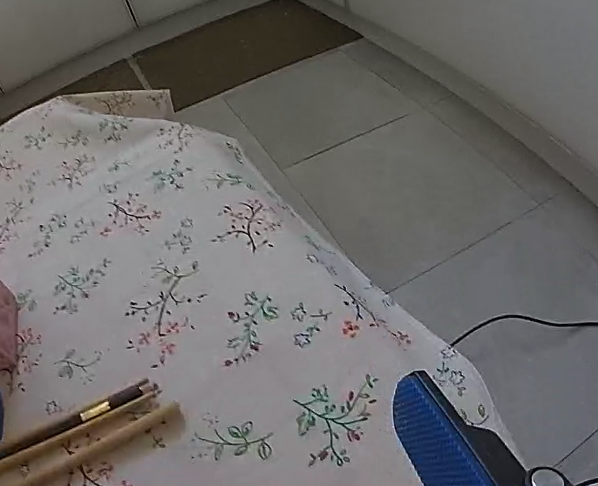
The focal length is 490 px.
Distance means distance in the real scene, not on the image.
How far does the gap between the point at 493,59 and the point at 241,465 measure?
2.197 feet

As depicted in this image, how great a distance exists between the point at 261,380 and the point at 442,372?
0.370 feet

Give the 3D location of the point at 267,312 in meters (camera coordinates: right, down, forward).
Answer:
(-0.020, 0.044, 0.306)

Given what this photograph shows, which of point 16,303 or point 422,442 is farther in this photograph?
point 16,303

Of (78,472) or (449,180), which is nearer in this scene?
(78,472)

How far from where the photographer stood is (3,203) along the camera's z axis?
0.436 m

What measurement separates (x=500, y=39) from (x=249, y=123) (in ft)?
1.607

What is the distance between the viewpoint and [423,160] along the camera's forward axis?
0.767 metres

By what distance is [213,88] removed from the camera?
3.369ft

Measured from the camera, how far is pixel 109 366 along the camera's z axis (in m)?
0.294

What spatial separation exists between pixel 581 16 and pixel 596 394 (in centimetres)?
43.1

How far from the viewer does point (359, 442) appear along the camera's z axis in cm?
24.2

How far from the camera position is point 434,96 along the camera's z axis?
2.879ft

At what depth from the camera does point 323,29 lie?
1130 mm

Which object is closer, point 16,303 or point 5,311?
point 5,311

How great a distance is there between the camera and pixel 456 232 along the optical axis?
0.661 m

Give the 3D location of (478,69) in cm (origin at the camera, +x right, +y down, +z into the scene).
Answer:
(30.0, -27.3, 71.8)

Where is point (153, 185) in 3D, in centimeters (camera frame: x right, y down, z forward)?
(-12.6, -5.1, 40.9)

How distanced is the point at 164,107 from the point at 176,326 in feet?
1.391

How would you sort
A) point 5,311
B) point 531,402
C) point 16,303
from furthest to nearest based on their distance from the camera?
1. point 531,402
2. point 16,303
3. point 5,311

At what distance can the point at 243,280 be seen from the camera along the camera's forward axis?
32.6 centimetres

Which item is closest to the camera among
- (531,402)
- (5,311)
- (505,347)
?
(5,311)

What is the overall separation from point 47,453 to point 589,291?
2.061ft
